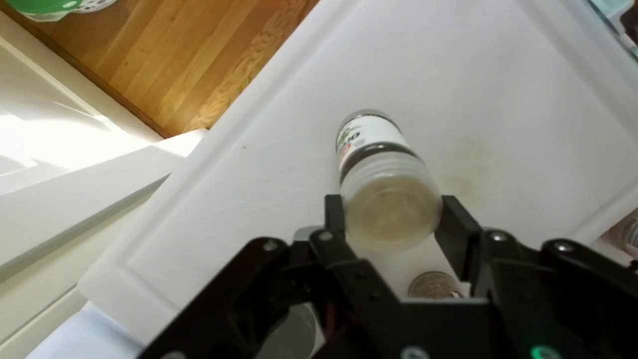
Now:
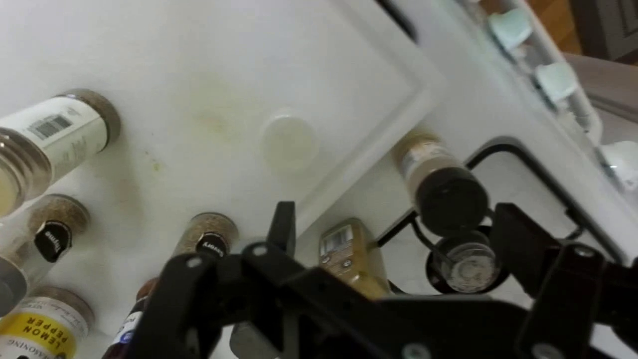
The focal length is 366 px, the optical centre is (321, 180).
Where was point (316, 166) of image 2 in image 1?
[548, 230]
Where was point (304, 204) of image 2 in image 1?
hidden
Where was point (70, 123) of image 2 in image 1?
hidden
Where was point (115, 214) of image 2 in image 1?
hidden
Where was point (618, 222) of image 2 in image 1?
out of view
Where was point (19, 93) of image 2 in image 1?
[291, 151]
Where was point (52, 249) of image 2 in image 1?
hidden
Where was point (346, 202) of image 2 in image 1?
hidden
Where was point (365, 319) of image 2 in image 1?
on the gripper
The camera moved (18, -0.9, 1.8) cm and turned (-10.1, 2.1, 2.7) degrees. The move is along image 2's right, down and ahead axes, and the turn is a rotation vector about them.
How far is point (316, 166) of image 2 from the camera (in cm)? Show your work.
Same point in image 1: (548, 230)
Lens distortion: small
Without the rotation = (548, 230) rotated by (10.1, -2.1, -2.7) degrees = (529, 155)
Disparity in x = 529 - 316 = 213 px
Pixels from centre = 529 - 321 = 208 px
Depth = (focal length * move right - pixels from centre * move ahead) / disparity = (366 * 18 - 208 * 1.8) / 213 = (6588 - 374.4) / 213 = 6213.6 / 213 = 29.2 cm
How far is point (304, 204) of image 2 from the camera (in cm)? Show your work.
Same point in image 1: hidden, so can't triangulate
Depth: about 30.7 cm
